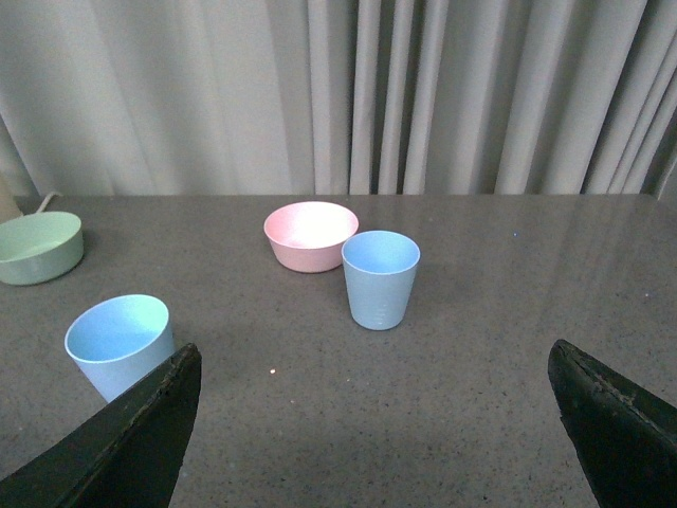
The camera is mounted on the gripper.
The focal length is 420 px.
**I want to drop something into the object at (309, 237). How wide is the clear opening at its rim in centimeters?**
11

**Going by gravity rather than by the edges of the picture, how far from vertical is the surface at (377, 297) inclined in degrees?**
6

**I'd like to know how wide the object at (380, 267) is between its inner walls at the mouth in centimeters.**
7

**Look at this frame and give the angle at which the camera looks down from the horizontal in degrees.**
33

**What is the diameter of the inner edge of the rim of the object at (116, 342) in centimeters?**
7

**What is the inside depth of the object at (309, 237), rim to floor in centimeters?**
4

